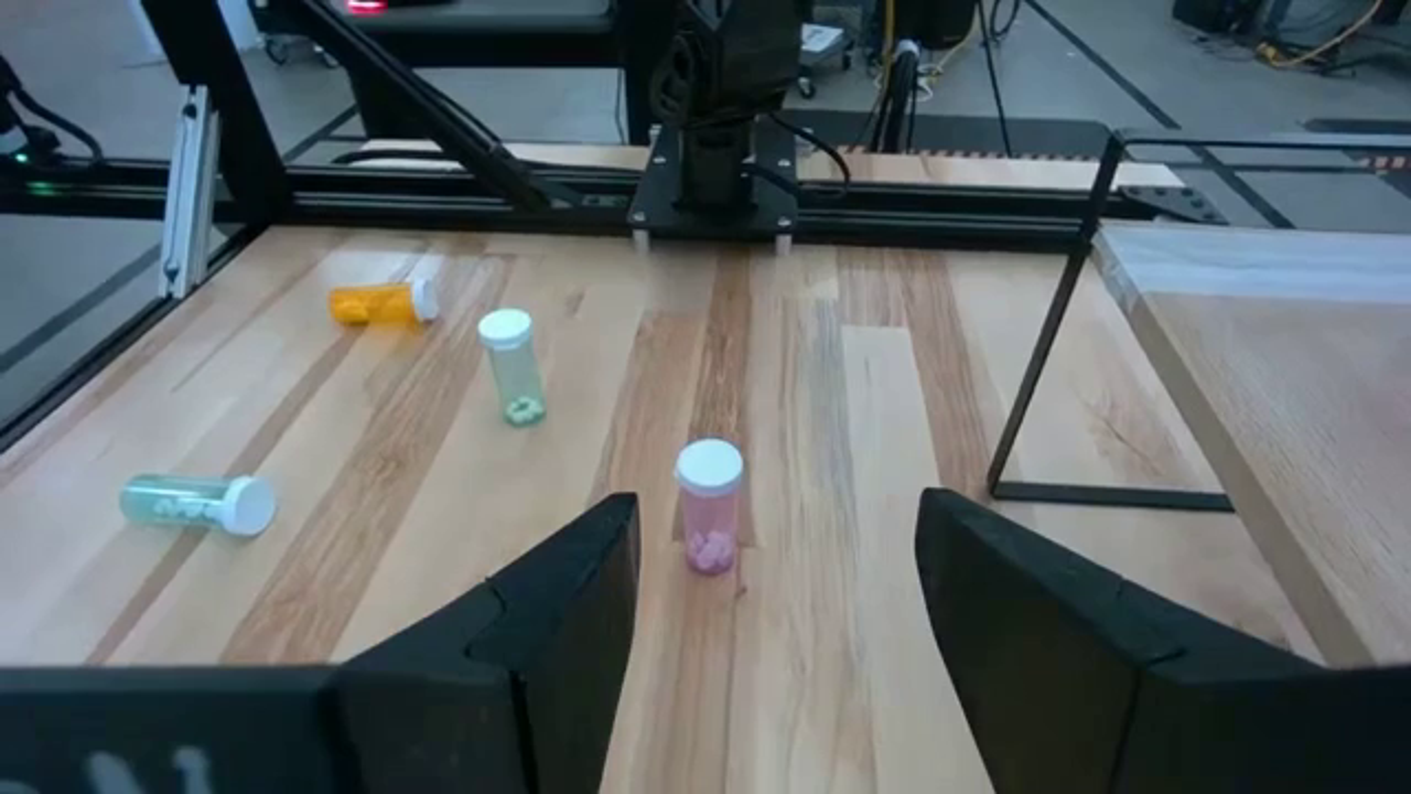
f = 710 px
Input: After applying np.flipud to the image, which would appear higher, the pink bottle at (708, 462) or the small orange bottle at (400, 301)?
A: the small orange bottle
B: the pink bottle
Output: B
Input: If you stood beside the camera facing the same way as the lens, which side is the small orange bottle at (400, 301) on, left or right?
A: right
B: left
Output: B
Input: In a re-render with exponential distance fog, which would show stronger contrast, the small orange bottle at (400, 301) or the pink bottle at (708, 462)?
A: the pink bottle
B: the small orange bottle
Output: A
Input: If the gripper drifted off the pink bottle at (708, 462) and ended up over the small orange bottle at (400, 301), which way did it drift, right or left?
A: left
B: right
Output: A
